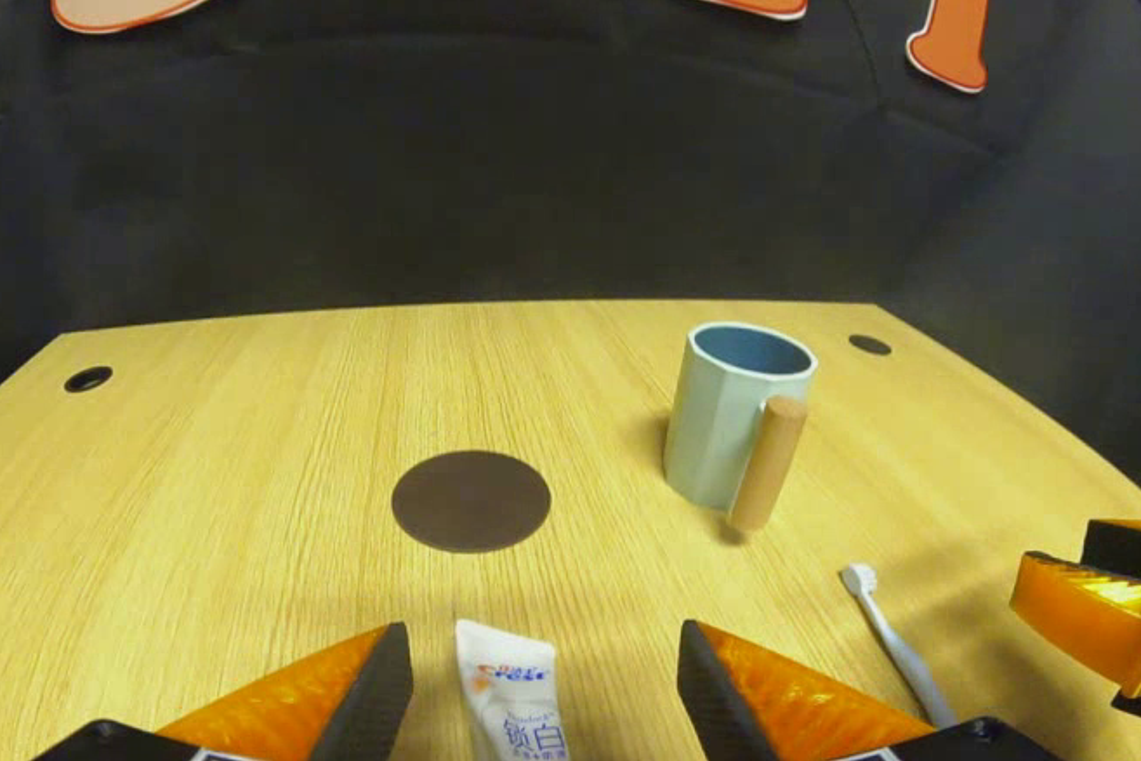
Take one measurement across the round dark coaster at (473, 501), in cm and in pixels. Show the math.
Physical size ≈ 8.3 cm
Edge pixels: (391, 502), (551, 502)
Size in pixels = 551 − 391 = 160 px
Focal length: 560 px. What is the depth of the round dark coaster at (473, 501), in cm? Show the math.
Depth = focal length × physical size ÷ size in pixels = 560 × 8.3 ÷ 160 = 29.1 cm
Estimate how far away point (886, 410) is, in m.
0.39
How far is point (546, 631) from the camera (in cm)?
21.4
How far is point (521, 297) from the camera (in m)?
0.57
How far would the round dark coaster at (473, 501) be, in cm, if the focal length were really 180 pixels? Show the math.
Depth = focal length × physical size ÷ size in pixels = 180 × 8.3 ÷ 160 = 9.3 cm
